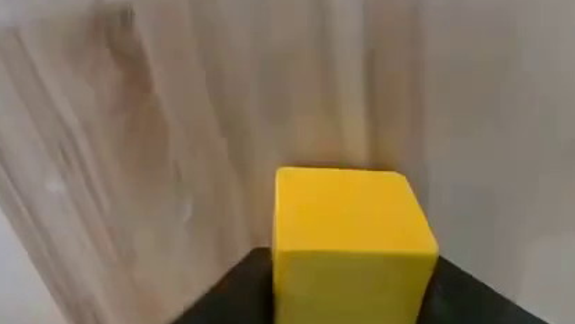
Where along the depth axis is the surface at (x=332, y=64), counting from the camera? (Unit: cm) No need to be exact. 10 cm
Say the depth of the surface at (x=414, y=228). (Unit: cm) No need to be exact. 9 cm
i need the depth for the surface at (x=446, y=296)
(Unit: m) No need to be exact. 0.08 m
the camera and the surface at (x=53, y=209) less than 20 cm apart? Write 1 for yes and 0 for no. 1
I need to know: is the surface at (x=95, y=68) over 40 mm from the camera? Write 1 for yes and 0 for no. 1
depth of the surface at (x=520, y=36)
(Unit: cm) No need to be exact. 10 cm
